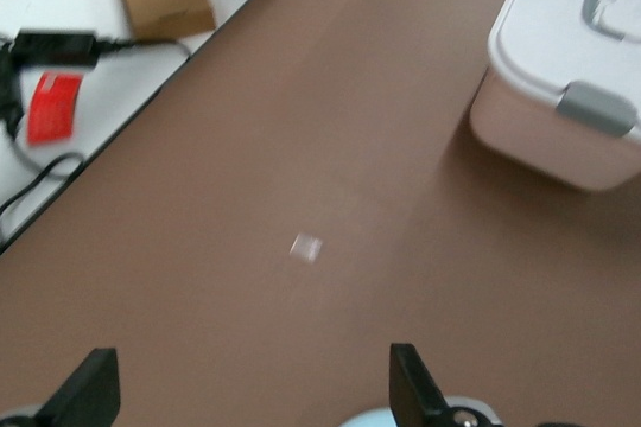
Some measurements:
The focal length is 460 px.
Q1. The white box located at (569, 100) — how much sideways and how much up or down to line up? Give it in mm. Return JSON. Count right and up as positive.
A1. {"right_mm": 275, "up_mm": 115}

Q2. Tell me the along-axis distance from the gripper's tips to the white box located at (569, 100). Give it in mm. Return JSON.
A2. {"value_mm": 274}

